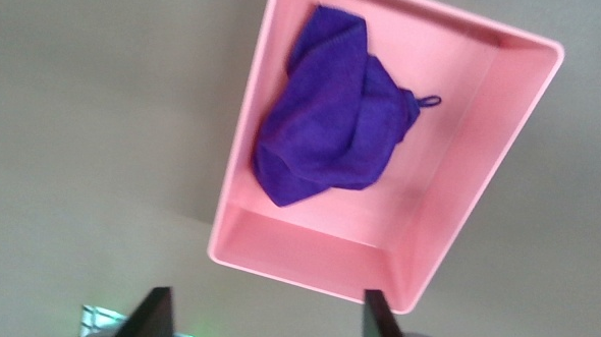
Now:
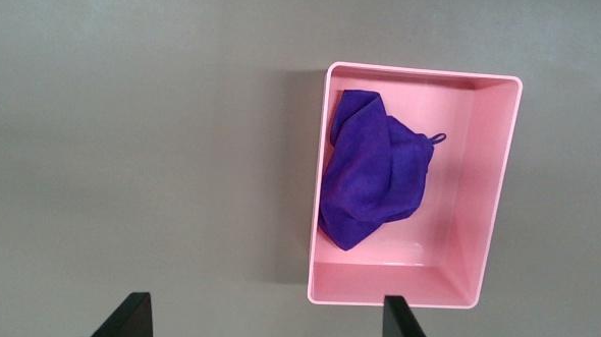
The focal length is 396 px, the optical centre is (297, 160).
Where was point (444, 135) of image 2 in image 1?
[439, 99]
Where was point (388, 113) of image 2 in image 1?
[370, 51]
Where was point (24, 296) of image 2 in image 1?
out of view
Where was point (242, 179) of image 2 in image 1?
[169, 91]
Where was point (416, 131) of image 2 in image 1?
[401, 85]
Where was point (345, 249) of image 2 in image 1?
[279, 206]
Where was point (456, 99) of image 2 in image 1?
[471, 54]
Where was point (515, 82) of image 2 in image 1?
[555, 53]
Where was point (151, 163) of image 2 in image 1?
[56, 43]
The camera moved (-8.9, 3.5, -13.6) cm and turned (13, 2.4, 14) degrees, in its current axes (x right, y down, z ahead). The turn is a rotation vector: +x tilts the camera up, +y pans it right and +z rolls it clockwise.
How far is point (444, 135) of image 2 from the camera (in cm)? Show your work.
Same point in image 1: (439, 99)
Lens distortion: small
Without the rotation = (439, 99) rotated by (-13, -2.4, -14) degrees = (411, 159)
Shift in x = 411 − 444 = -33 px
Pixels from centre = 411 − 297 = 114 px
Depth = (focal length × move right − pixels from centre × move ahead) ÷ shift = (396 × (-8.9) − 114 × (-13.6)) ÷ (-33) = (-3524.4 − (-1550.4)) ÷ (-33) = -1974 ÷ (-33) = 59.8 cm
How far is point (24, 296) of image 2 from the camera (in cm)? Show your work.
Same point in image 1: out of view, so can't triangulate
Depth ≈ 62.2 cm
